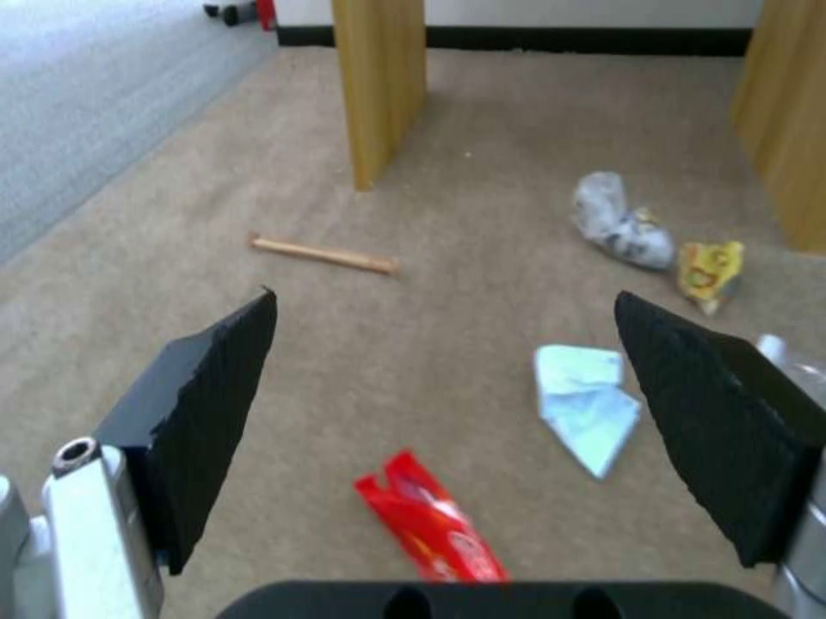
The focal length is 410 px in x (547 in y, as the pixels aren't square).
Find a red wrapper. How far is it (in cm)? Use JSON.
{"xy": [430, 530], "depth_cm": 36.4}
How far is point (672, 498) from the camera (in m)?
0.388
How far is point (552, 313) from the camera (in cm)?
54.4
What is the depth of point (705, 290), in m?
0.519
